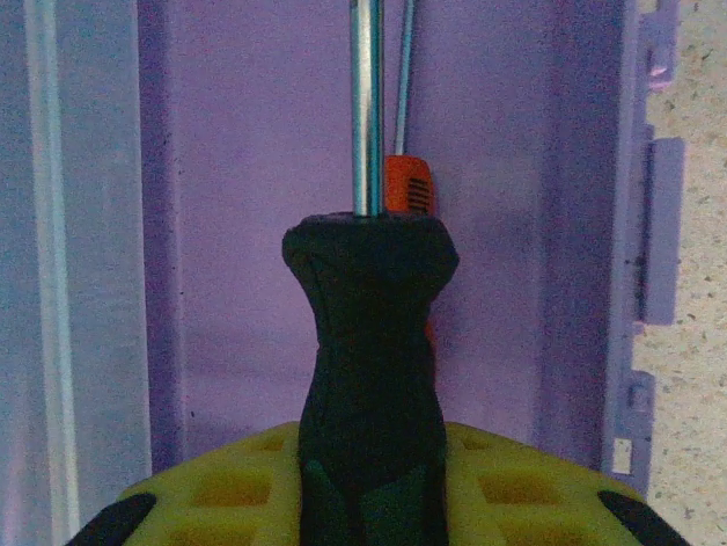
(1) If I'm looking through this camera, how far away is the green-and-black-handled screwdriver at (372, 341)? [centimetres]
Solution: Roughly 6.6 cm.
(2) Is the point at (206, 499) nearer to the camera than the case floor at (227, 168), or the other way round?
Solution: It's the point at (206, 499).
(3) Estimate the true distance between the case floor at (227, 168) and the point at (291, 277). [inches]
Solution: About 1.9 in apart.
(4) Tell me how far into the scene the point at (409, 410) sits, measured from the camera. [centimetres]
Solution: Approximately 6.8 cm.
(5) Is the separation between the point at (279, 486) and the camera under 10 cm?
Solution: Yes.
